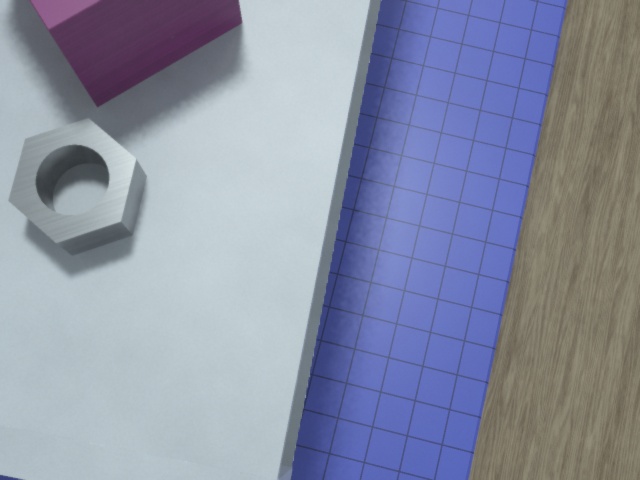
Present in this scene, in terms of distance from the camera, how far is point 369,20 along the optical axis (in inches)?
21.61

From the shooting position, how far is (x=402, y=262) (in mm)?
531

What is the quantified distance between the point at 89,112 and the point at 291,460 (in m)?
0.243

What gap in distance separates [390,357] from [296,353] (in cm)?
21.8

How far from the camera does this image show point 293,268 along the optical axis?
1.032 ft

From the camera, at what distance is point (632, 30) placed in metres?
1.373

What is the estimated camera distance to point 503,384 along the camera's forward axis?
125.0 cm

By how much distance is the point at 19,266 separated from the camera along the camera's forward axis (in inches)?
12.36

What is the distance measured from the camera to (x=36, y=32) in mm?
334

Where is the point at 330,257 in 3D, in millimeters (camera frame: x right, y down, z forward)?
(6, 10, 515)

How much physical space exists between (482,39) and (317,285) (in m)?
0.191

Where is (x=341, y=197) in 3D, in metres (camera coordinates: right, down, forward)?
(0.013, -0.025, 0.523)

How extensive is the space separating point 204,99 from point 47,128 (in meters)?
0.058

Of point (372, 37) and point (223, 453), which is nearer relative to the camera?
point (223, 453)

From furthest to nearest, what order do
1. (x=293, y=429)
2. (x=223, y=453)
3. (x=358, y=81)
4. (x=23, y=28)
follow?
(x=358, y=81) → (x=293, y=429) → (x=23, y=28) → (x=223, y=453)

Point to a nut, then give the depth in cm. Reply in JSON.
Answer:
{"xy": [60, 158], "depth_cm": 31.0}

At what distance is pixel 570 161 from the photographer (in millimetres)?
1325

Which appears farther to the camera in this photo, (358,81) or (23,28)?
(358,81)
